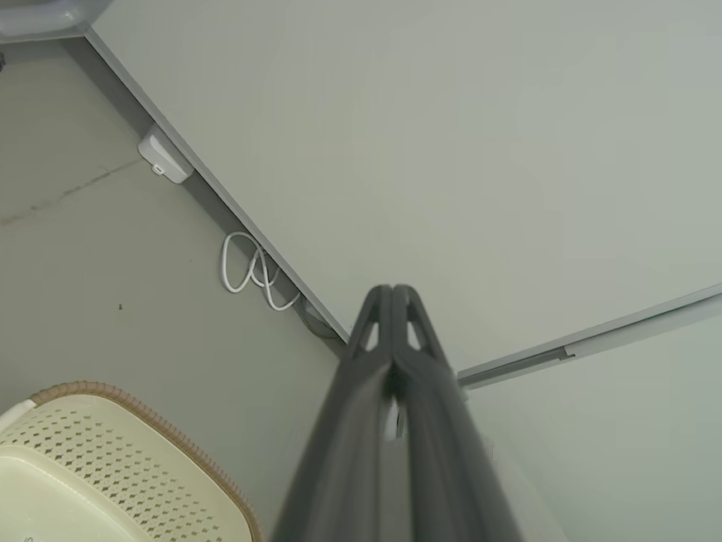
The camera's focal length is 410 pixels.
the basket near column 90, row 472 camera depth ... 45 cm
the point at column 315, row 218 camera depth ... 78 cm
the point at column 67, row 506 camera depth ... 44 cm
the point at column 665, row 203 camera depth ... 64 cm
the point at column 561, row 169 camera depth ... 65 cm
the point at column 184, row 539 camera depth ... 47 cm
